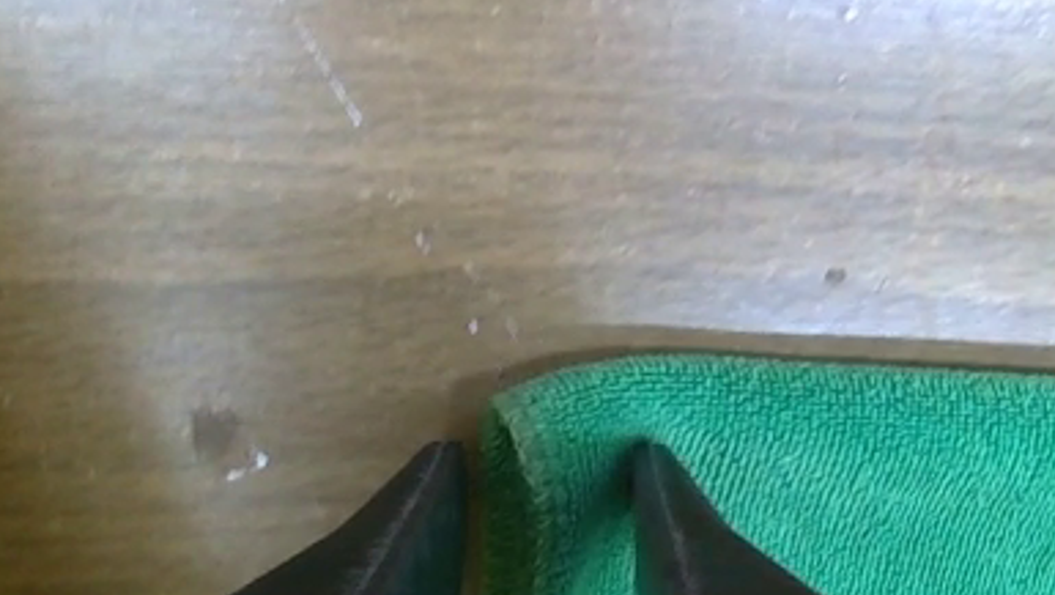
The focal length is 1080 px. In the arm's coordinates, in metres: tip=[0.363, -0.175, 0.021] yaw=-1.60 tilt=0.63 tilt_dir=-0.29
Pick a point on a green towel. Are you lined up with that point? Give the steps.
Green towel: at (974, 508)
Going straight down, the gripper lands at: (547, 472)
Offset right in the image: about 0.065 m
Offset up in the image: about -0.011 m
Image right, in the arm's axes = (cos(yaw), sin(yaw)) = (cos(-1.60), sin(-1.60)) = (-0.029, -1.000)
Image up, in the arm's axes = (-sin(yaw), cos(yaw)) = (1.000, -0.029)
Move = offset right * image right + offset up * image up = 0.065 * (-0.029, -1.000) + (-0.011) * (1.000, -0.029) = (-0.013, -0.065) m
Target = tip + move = (0.363, -0.175) + (-0.013, -0.065) = (0.350, -0.240) m
Length of the move = sqrt((-0.013)^2 + (-0.065)^2) = 0.066 m
Lined up (within 0.02 m)? 0.066 >= 0.02, so no
